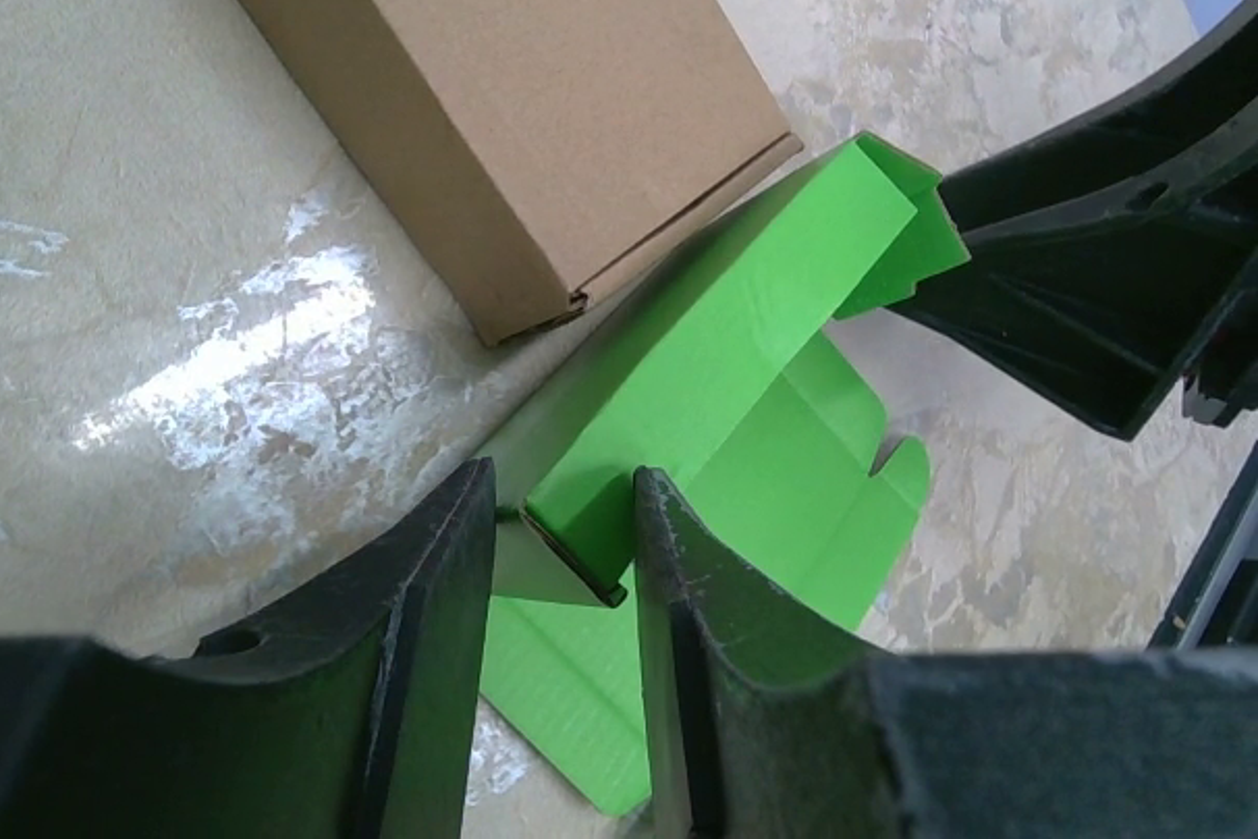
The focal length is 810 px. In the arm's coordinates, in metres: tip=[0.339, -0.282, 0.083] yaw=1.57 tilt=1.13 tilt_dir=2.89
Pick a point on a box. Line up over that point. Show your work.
Box: pixel (495, 17)
Spot straight below the gripper: (562, 480)
Error right in the image ≈ -0.010 m
Error up in the image ≈ 0.104 m
Image right, in the arm's axes = (cos(yaw), sin(yaw)) = (cos(1.57), sin(1.57)) = (0.001, 1.000)
Image up, in the arm's axes = (-sin(yaw), cos(yaw)) = (-1.000, 0.001)
Move = error right × image right + error up × image up = -0.010 × (0.001, 1.000) + 0.104 × (-1.000, 0.001) = (-0.104, -0.010) m
Goal = tip + move = (0.339, -0.282) + (-0.104, -0.010) = (0.235, -0.292) m
Length of the move = √((-0.104)² + (-0.010)²) = 0.104 m
Already lined up (within 0.02 m)? 0.104 ≥ 0.02, so no
